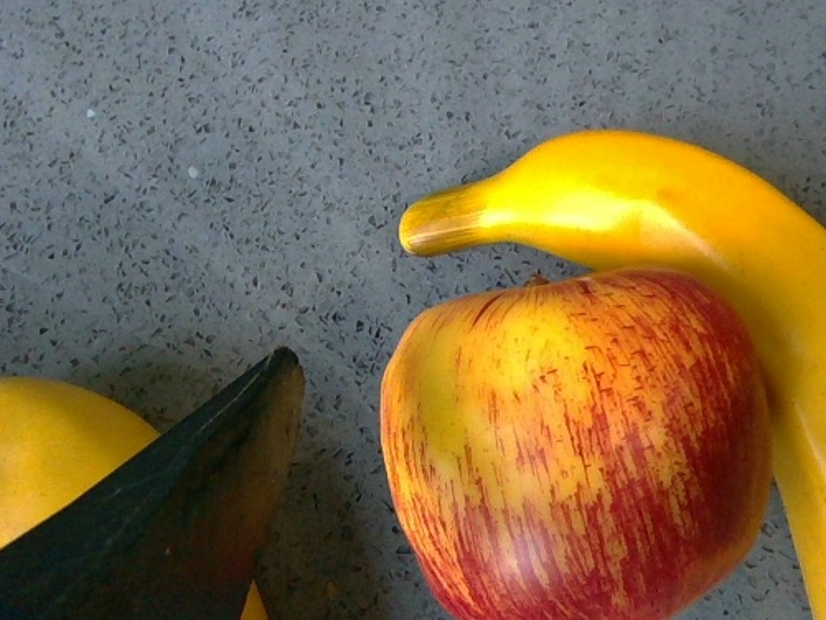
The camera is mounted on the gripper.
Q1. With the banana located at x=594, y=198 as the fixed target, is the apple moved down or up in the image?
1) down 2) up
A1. 2

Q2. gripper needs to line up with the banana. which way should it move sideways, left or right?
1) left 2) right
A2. 2

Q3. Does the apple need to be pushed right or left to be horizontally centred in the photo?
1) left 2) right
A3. 1

